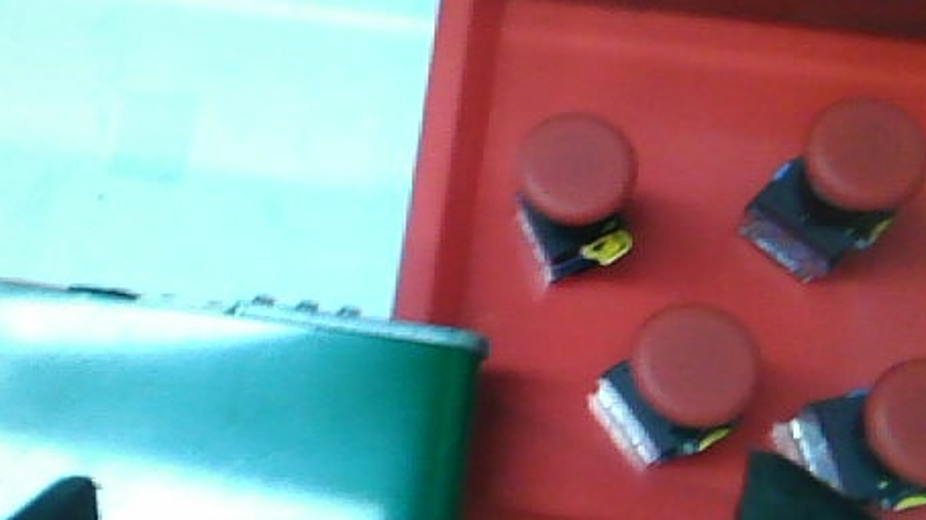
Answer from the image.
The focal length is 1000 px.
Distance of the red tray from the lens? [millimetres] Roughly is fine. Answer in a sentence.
It's 415 mm away.

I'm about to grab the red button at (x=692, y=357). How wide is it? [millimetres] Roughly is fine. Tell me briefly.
Best guess: 37 mm.

